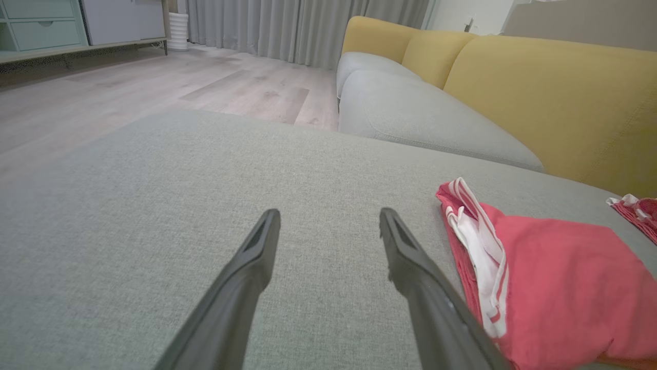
In this image, the depth of the garment at (555, 277) is roughly 20.0 cm.
From the viewpoint, the spot at pixel (583, 167) is farther than the spot at pixel (351, 243) by approximately 41.5 cm.
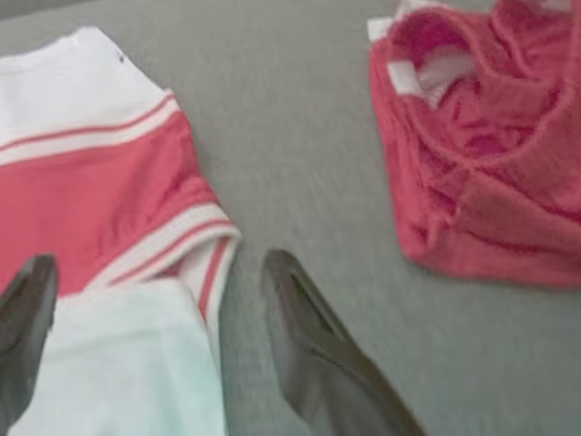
In this image, the depth of the spot at pixel (380, 173) is roughly 23.2 cm.
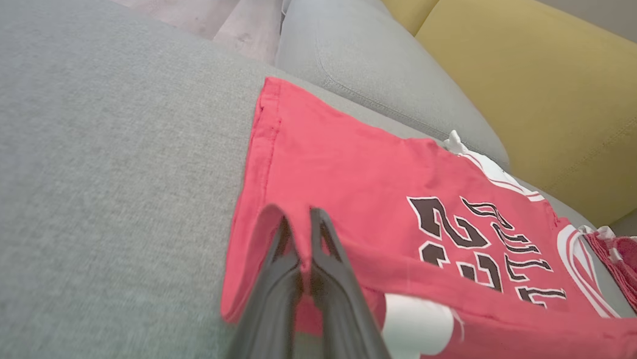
In this image, the depth of the spot at pixel (617, 164) is roughly 63.6 cm.
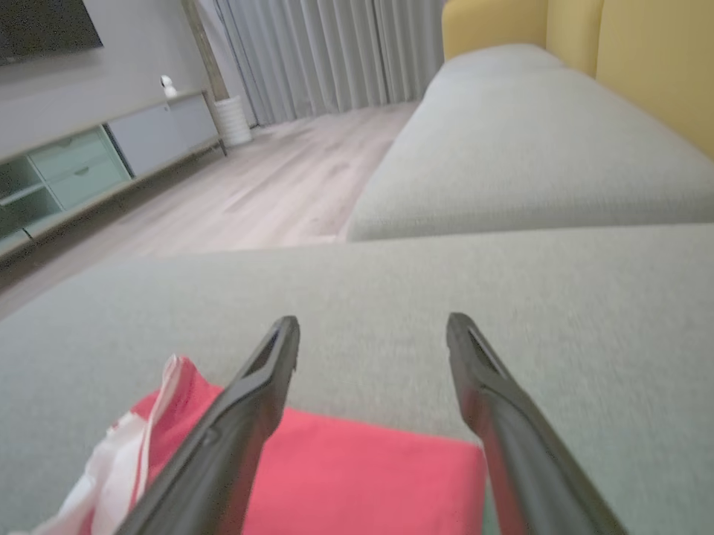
In this image, the depth of the red fabric at (367, 475) is roughly 15.1 cm.
